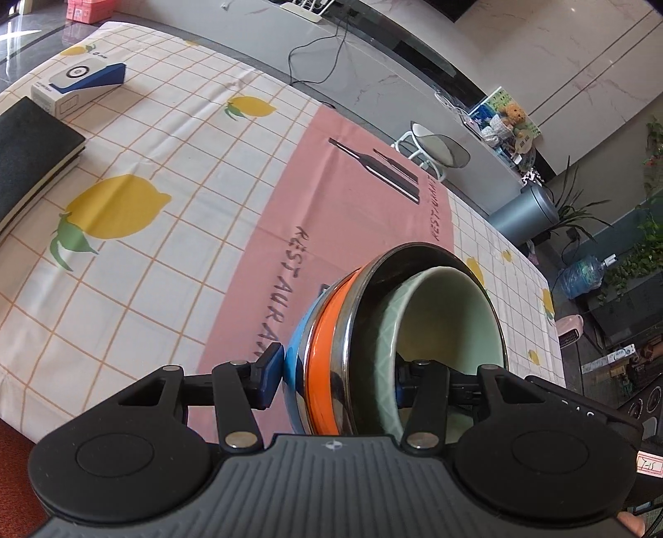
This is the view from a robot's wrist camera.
**Give me the depth of the stool located at x=434, y=145. Give it in m.**
Roughly 1.133 meters

**Give me the direct distance from the spot at x=278, y=157 to the pink runner located at x=331, y=215. Give it in m.**
Roughly 0.099 meters

**Roughly how much farther back than the spot at x=156, y=239 is the grey bin located at x=526, y=211, in m?**
Roughly 1.131 meters

**Looking from the camera, how much further away is the spot at x=319, y=293 than the spot at x=190, y=266, in m?**
Roughly 0.057 meters

**Tell me how far into the scene the pink runner located at x=331, y=215 sits, measured from the camera. Give it in m.**
Roughly 0.356 meters

**Is the spot at x=278, y=157 set back farther from the camera than the spot at x=527, y=226? Yes or no?**
No

**Less than 0.9 meters from the camera: is that where the spot at x=478, y=210 is? Yes or no?**
No

